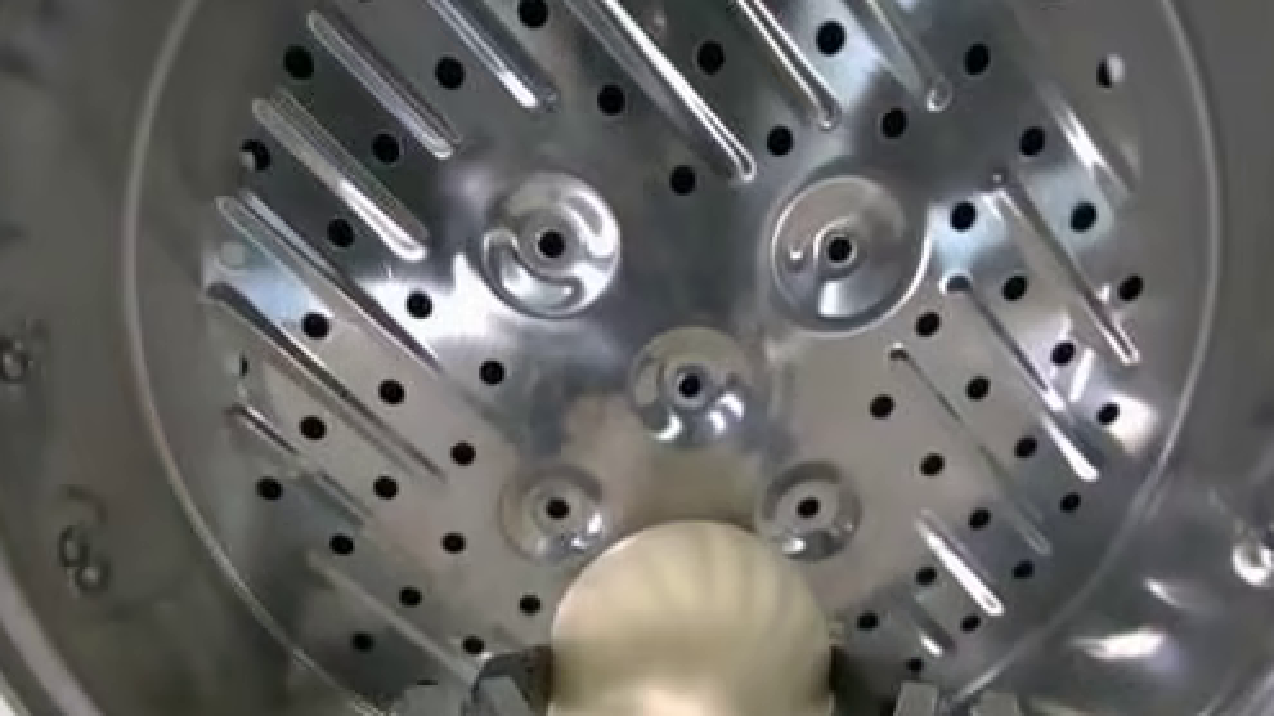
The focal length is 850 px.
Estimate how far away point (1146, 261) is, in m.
0.218
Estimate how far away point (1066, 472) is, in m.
0.242
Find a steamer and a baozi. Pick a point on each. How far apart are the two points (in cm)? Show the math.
Steamer: at (27, 377), depth ≈ 17.2 cm
Baozi: at (691, 629), depth ≈ 22.8 cm
Gap across the image ≈ 15.3 cm
Depth gap = 22.8 - 17.2 = 5.6 cm
Total distance = √(gap across the image² + depth gap²) = √(15.3² + 5.6²) = 16.3 cm
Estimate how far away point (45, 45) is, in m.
0.149
